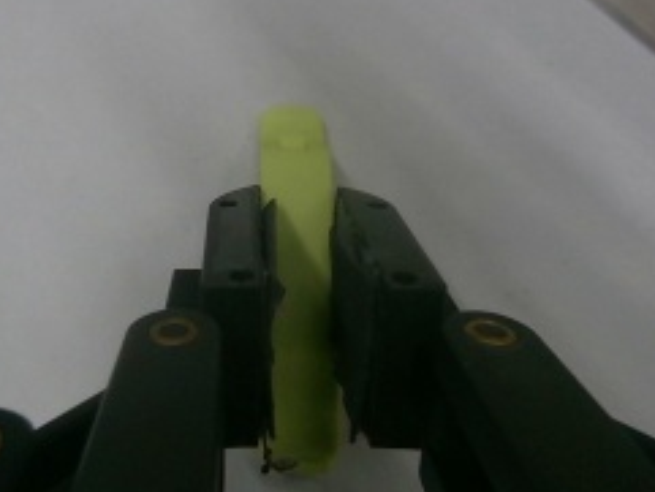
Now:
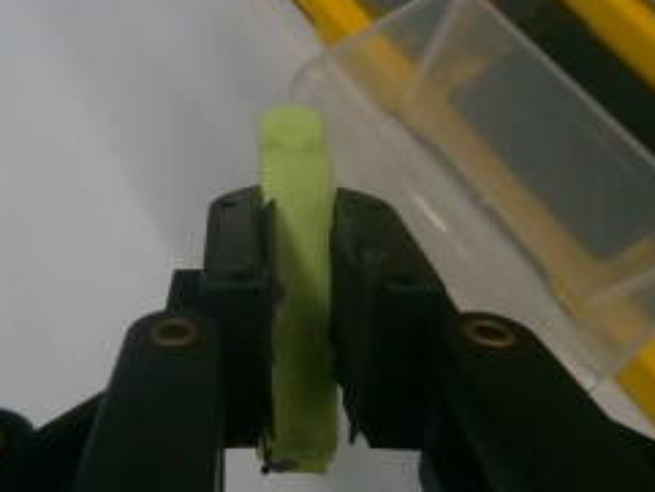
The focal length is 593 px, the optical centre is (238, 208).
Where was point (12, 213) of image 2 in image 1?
[4, 79]
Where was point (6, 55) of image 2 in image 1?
out of view
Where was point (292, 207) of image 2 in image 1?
moved
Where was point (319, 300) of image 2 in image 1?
moved
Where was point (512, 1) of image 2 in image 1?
out of view
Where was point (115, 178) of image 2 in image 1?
out of view
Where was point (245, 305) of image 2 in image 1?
on the gripper
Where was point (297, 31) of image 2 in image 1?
out of view
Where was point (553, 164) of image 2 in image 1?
out of view
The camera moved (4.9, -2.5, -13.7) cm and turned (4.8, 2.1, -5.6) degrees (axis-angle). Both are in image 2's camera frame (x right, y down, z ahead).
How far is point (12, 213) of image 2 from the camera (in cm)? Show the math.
Same point in image 1: (4, 79)
Lens distortion: small
Corrected for the turn = (4, 79) rotated by (-4.8, -2.1, 5.6) degrees = (-6, 106)
Parallax in y = 106 - 213 = -107 px
Pixels from centre = 106 - 208 = -102 px
Depth = (focal length · move down - pixels from centre · move ahead) / parallax = (593 · (-2.5) - (-102) · (-13.7)) / (-107) = (-1482.5 - 1397.4) / (-107) = -2879.9 / (-107) = 26.9 cm
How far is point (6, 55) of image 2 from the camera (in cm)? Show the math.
Same point in image 1: out of view, so can't triangulate
Estimated depth ≈ 30.0 cm
